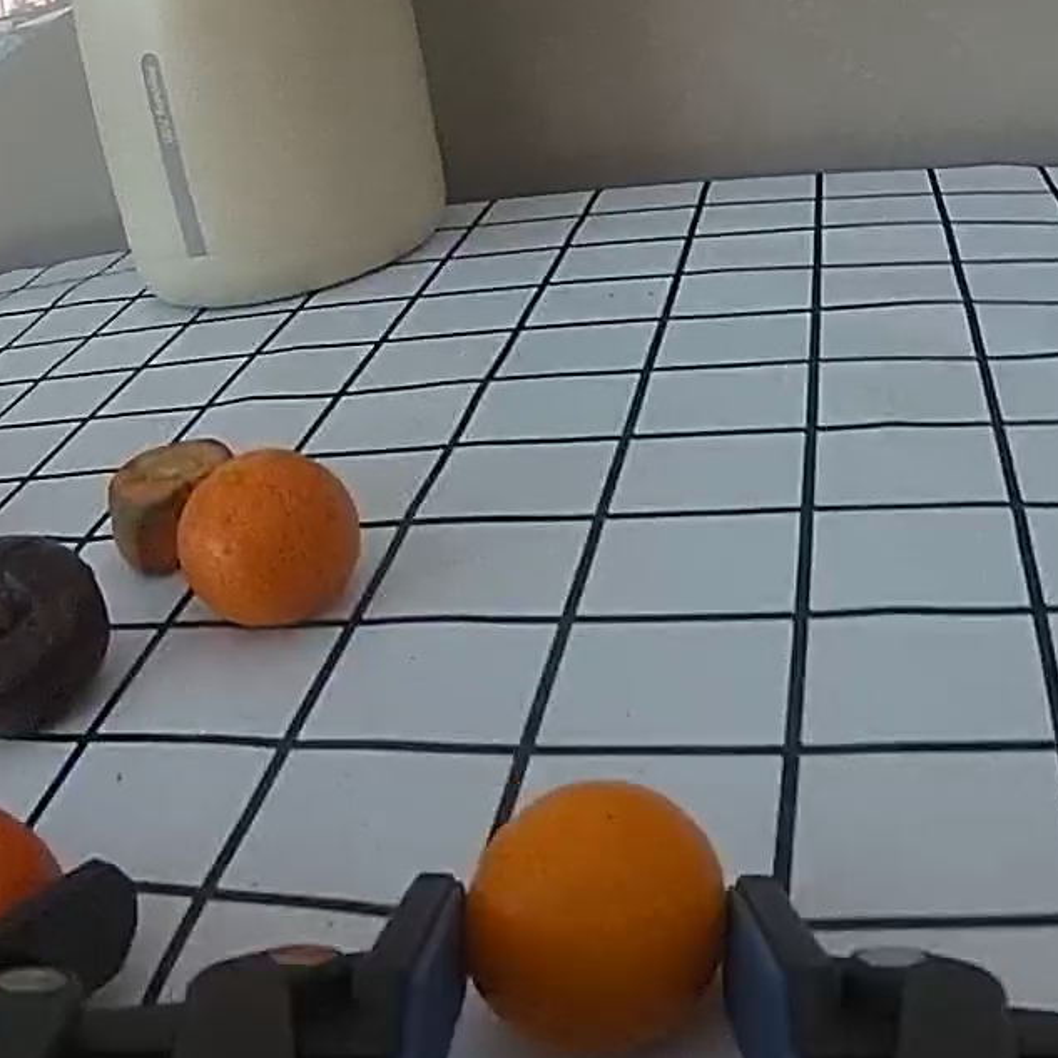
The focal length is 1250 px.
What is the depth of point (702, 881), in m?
0.137
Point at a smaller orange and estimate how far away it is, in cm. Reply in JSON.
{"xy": [269, 525], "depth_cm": 25.1}
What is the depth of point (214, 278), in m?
0.448
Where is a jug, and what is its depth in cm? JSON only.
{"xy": [251, 42], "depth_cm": 40.3}
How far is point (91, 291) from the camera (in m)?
0.517
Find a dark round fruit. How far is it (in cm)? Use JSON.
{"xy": [19, 609], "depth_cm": 24.2}
